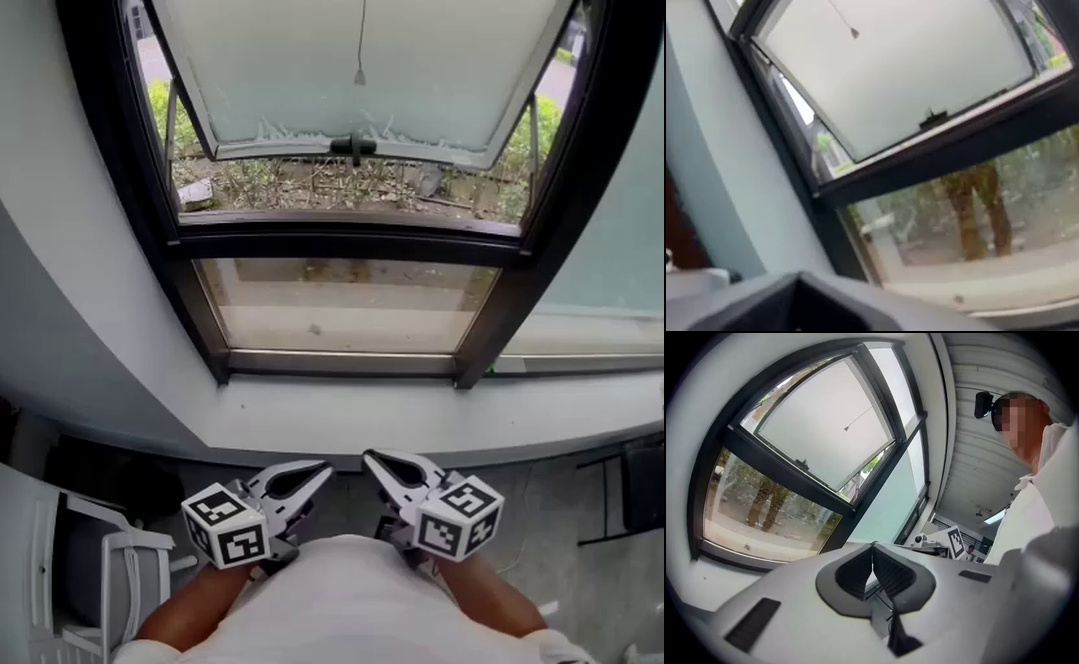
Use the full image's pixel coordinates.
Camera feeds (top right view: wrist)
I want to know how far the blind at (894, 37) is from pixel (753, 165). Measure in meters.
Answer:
0.666 metres
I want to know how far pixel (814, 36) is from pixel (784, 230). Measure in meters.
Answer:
0.758 metres
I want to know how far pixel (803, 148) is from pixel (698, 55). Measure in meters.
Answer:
0.584 metres
